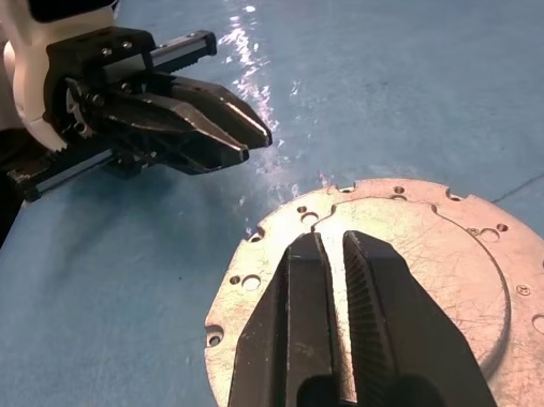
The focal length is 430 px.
1. which one is more distant the lid at pixel (457,287) or pixel (184,241)
1. the lid at pixel (457,287)
2. pixel (184,241)
2
2. Can you tell how far pixel (420,329) is from the camera?
1. 7 centimeters
2. 4 centimeters
1
3. Would you say pixel (32,85) is behind pixel (294,257), depth-wise, from the camera's view?
1. Yes
2. No
1
4. does the camera sit more than 10 centimeters from pixel (498,36)
1. No
2. Yes
2
5. For pixel (100,299) and pixel (499,256), how much farther from the camera is the first?
1. 4 centimeters
2. 7 centimeters
2
6. Distance between pixel (294,257) and pixel (498,36) please
1. 27 centimeters
2. 40 centimeters
1
